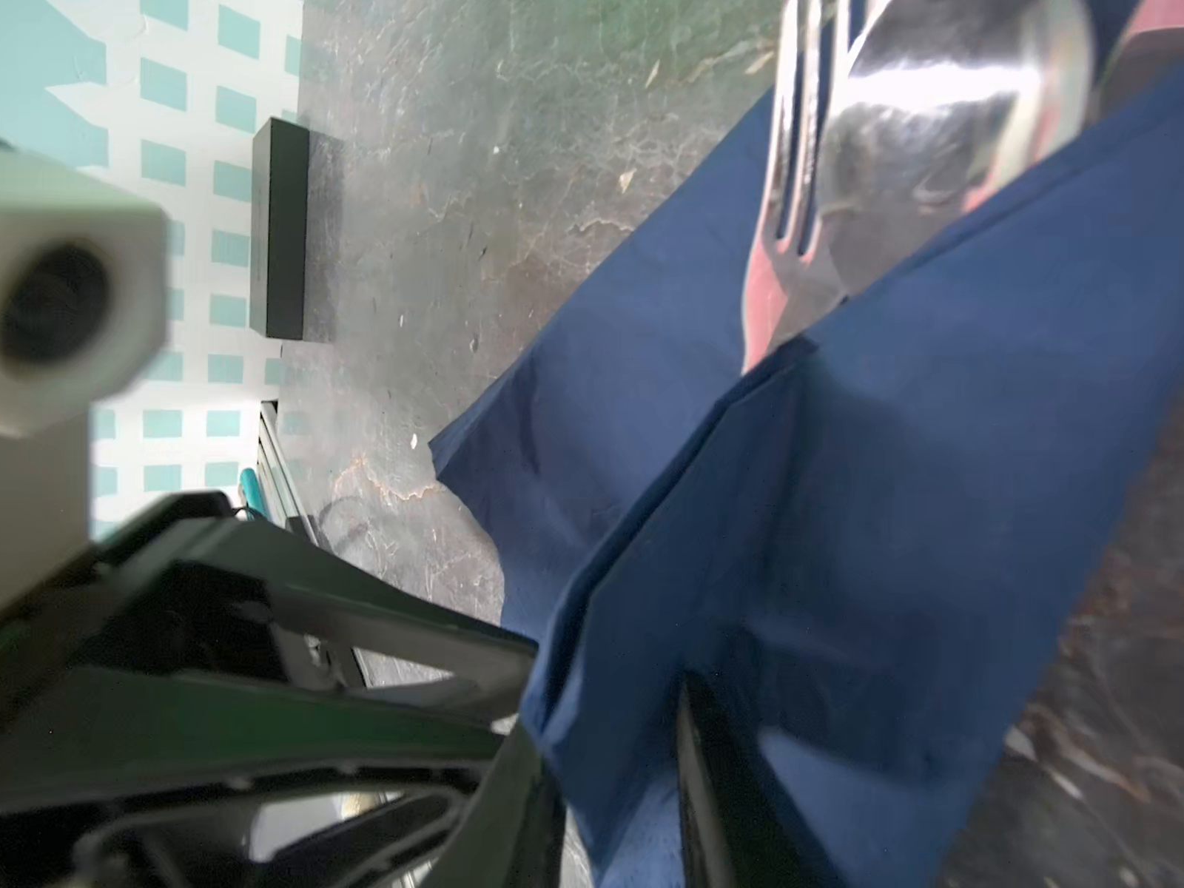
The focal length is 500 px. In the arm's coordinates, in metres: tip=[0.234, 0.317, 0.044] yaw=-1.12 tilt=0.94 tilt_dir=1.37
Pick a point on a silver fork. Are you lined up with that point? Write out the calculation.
Silver fork: pixel (791, 153)
Where the gripper would land if lowered vertically: (715, 660)
Gap right in the image ≈ 0.023 m
Gap up in the image ≈ 0.101 m
Image right, in the arm's axes = (cos(yaw), sin(yaw)) = (cos(-1.12), sin(-1.12)) = (0.436, -0.900)
Image up, in the arm's axes = (-sin(yaw), cos(yaw)) = (0.900, 0.436)
Move = gap right * image right + gap up * image up = 0.023 * (0.436, -0.900) + 0.101 * (0.900, 0.436) = (0.101, 0.023) m
Target = tip + move = (0.234, 0.317) + (0.101, 0.023) = (0.335, 0.340) m
Length of the move = sqrt(0.101^2 + 0.023^2) = 0.104 m
Lined up (within 0.02 m)? 0.104 >= 0.02, so no
